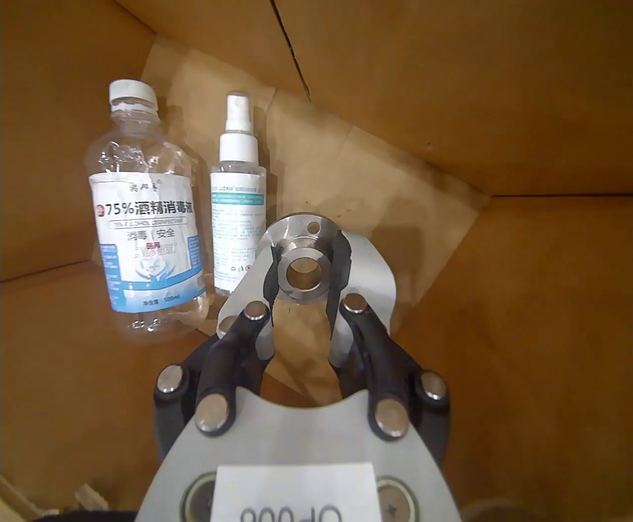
From where the picture was taken, the creased brown paper liner seen at 395,198 is about 0.168 metres away.
The surface at 302,247 appears at a camera distance of 0.133 metres.
The estimated depth of the surface at 508,388 from the camera is 0.081 metres.
The camera is separated from the surface at 207,96 by 0.177 metres.
The camera depth at the surface at 245,375 is 0.072 metres.
Looking at the surface at 301,315 and the surface at 512,327, what sits nearer the lens is the surface at 512,327.
The camera depth at the surface at 49,185 is 0.164 metres.
